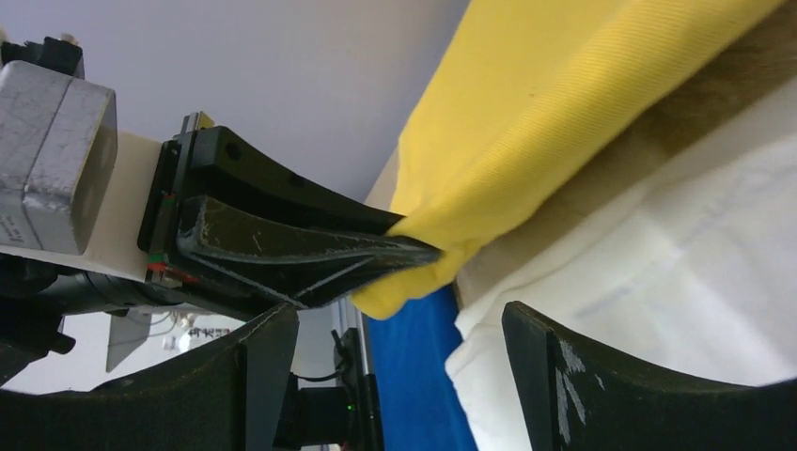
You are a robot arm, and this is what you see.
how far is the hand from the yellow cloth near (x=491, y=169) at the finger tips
I estimate 8.2cm.
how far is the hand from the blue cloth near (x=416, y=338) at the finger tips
I estimate 23.7cm.
